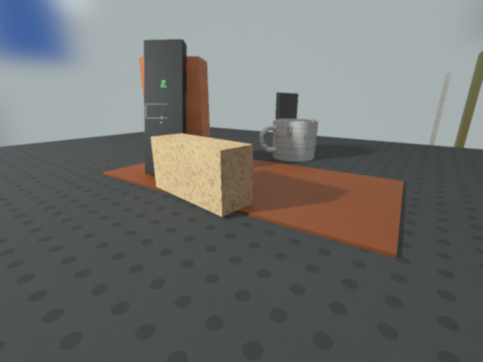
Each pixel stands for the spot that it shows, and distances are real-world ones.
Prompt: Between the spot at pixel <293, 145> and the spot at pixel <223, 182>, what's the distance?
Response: 267mm

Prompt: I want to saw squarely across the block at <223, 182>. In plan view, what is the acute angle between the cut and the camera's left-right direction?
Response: 46 degrees

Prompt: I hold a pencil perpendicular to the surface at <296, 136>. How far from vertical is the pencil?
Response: 88 degrees

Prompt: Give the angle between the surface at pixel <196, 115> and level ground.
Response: 90 degrees

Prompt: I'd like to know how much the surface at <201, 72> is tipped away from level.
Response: 90 degrees

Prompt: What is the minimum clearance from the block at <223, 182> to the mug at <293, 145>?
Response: 177mm

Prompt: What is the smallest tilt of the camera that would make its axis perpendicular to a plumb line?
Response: 18 degrees

